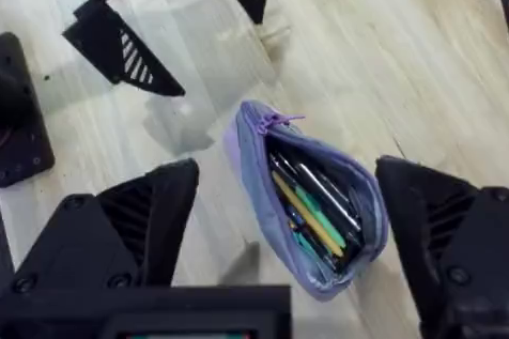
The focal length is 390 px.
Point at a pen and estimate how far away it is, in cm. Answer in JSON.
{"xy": [283, 184], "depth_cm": 41.7}
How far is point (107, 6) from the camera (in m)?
0.298
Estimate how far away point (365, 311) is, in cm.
41.2
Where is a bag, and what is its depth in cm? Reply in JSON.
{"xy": [262, 128], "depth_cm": 37.8}
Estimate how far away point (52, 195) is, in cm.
45.3
